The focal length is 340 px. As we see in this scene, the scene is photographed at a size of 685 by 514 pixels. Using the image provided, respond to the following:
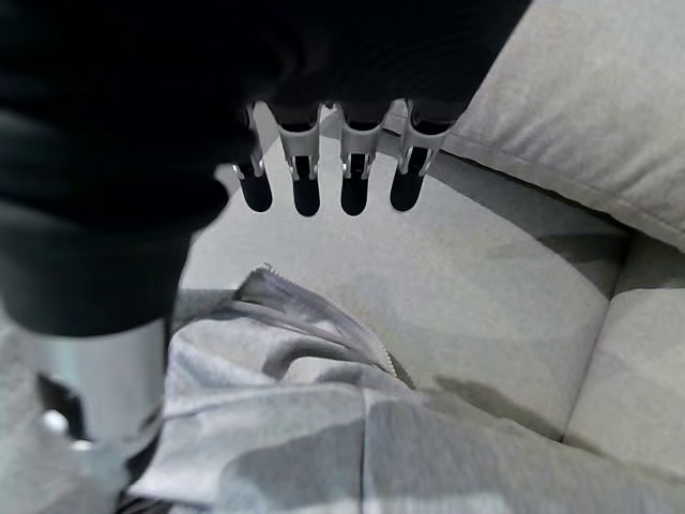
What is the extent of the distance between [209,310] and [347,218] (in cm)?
18.4

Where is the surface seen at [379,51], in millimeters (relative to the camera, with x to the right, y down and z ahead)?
(10, -40, 62)

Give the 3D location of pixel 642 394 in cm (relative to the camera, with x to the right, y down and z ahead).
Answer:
(21.7, 8.3, 23.0)

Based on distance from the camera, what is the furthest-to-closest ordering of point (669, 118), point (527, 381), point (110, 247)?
point (527, 381) > point (669, 118) > point (110, 247)

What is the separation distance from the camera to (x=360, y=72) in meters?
0.066

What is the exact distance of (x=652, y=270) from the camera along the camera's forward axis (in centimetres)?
28.3

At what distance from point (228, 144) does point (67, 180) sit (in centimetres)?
2.3

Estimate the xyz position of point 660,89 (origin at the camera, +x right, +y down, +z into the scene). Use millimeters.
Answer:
(197, -108, 195)

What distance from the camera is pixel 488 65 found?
7.2cm

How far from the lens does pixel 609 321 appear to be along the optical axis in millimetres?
291

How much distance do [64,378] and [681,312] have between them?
35.1 centimetres

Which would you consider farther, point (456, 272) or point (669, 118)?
point (456, 272)

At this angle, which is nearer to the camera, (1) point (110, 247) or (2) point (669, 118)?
(1) point (110, 247)

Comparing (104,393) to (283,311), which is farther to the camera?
(283,311)

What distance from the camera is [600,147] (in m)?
0.230

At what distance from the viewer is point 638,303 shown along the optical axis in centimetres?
27.7

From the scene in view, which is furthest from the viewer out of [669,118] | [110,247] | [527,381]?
[527,381]

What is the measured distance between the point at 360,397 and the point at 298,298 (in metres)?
0.126

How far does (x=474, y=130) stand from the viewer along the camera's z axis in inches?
11.28

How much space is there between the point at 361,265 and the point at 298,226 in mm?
74

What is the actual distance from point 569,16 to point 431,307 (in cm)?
21.6

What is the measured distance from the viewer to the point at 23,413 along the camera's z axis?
0.142m

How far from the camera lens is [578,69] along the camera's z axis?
21.5cm
